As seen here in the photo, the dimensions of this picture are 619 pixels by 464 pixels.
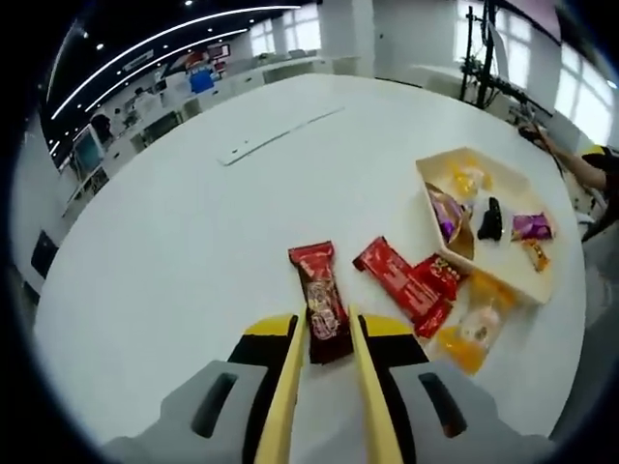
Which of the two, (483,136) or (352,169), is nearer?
(352,169)

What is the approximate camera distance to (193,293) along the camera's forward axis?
158 millimetres

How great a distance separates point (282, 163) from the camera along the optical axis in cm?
27.4

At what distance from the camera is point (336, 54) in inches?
116.68

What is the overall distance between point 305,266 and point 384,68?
5.017 metres

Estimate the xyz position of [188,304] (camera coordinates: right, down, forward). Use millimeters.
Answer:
(-128, 70, 151)

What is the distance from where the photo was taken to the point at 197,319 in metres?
0.142

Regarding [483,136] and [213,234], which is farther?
[483,136]

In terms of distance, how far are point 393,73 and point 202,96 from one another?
12.986ft

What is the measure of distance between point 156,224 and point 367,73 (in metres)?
4.494

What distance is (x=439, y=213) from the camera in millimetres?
164

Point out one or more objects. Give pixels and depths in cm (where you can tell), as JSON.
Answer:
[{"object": "beige tray", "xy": [542, 280]}, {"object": "red bar", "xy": [319, 302], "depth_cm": 13.5}, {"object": "yellow packet", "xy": [471, 329], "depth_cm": 10.0}]

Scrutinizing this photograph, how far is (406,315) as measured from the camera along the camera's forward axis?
133mm

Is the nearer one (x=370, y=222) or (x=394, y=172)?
(x=370, y=222)

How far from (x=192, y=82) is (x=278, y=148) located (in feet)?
7.026

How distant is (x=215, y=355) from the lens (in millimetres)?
122

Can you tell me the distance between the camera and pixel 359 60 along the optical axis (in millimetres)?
2858

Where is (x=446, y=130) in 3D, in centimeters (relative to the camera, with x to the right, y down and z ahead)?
(24.5, -19.8, 32.3)
